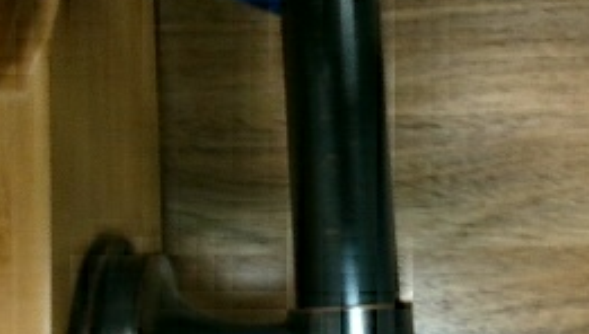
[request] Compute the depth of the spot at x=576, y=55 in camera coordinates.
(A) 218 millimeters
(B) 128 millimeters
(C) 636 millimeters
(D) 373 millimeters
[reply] A
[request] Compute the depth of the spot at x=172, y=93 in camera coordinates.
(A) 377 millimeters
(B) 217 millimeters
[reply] B
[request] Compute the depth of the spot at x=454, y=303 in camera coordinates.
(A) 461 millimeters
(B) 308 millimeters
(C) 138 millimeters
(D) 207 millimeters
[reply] D
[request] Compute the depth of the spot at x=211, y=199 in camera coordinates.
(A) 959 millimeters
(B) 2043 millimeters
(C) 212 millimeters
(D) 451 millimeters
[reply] C
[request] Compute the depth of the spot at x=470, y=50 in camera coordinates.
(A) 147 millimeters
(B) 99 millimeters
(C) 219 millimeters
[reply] C
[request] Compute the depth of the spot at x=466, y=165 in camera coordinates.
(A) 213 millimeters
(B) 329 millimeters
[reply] A
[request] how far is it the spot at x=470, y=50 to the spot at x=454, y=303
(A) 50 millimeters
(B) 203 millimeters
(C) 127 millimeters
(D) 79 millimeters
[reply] D
